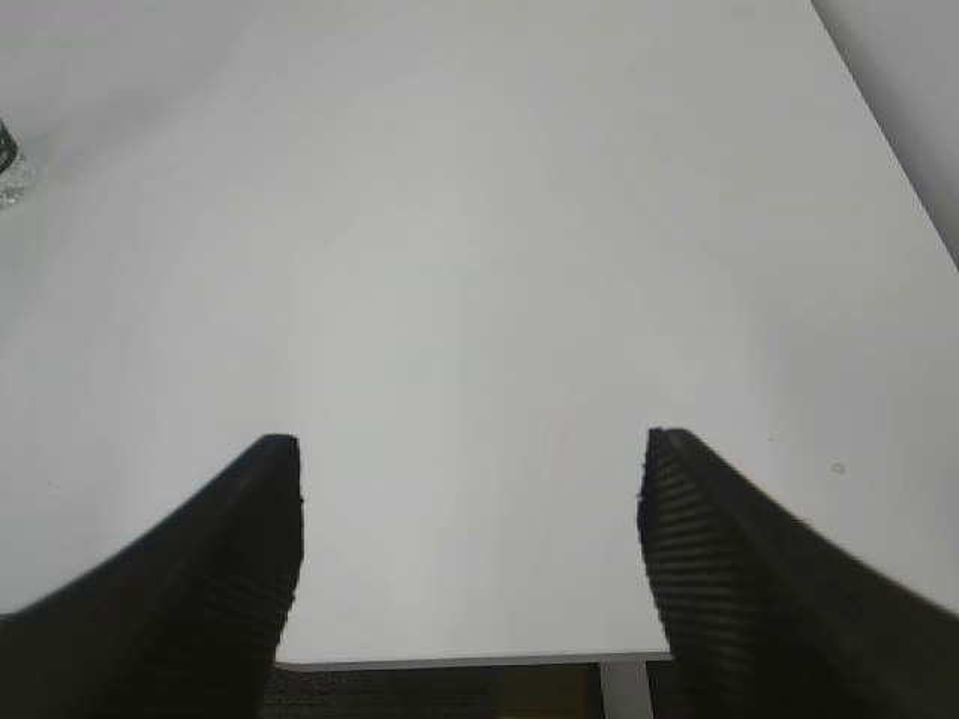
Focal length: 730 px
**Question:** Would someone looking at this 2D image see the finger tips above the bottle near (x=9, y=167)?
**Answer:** no

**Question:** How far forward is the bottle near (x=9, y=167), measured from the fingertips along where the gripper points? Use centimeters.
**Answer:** 35.3

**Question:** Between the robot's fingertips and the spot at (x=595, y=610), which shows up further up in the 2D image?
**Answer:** the robot's fingertips

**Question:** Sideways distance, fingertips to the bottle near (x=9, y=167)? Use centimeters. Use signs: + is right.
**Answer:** -27.3

